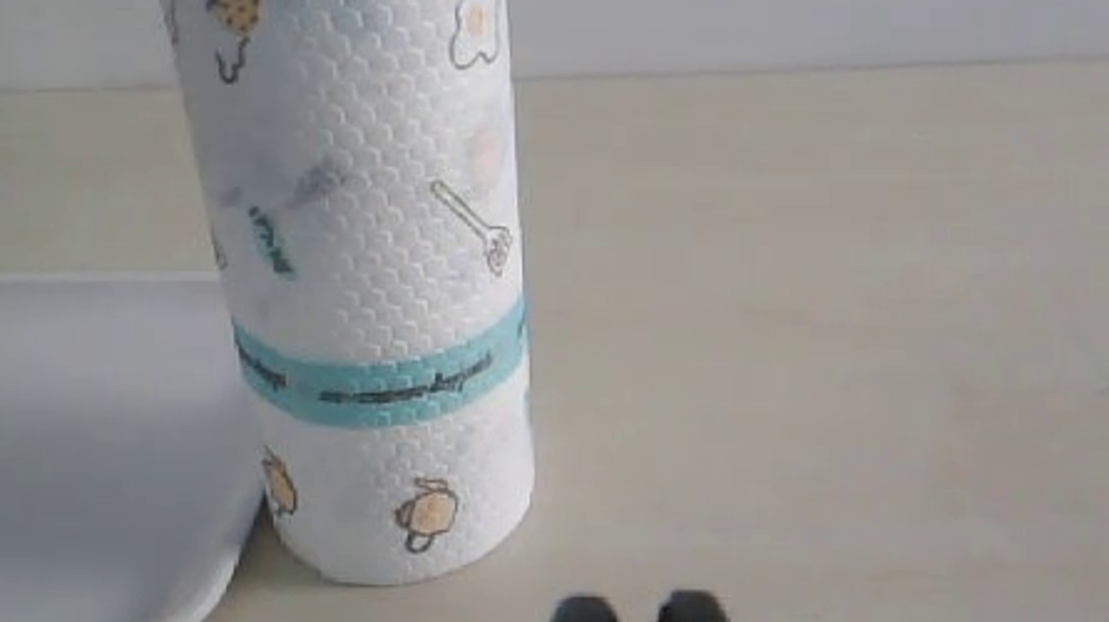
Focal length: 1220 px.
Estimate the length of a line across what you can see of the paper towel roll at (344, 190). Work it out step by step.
Physical span ≈ 7.8 cm
Edges: (208, 199), (516, 180)
Span in the image = √((516 − 208)² + (199 − 180)²) = 309 px
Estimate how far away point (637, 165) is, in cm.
60.1
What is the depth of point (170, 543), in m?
0.385
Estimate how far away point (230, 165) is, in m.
0.299
